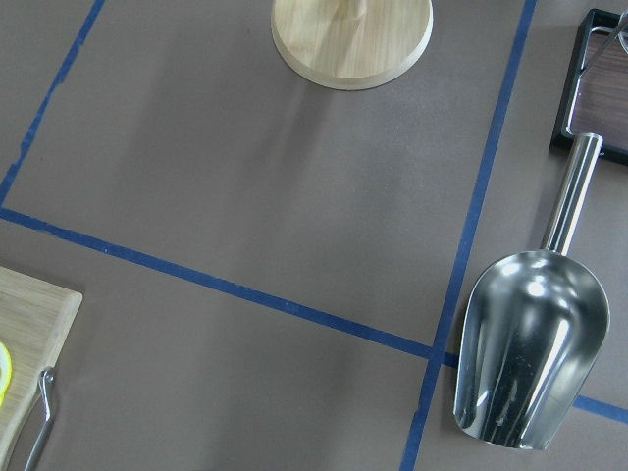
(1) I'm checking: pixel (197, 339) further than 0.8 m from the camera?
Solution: no
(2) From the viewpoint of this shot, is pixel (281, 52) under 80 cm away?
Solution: yes
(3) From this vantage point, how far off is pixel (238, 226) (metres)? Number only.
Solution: 0.387
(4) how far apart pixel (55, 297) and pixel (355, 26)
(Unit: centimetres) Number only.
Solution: 34.9
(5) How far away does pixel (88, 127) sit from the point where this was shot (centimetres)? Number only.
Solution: 41.4
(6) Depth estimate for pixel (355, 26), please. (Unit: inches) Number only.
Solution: 16.4
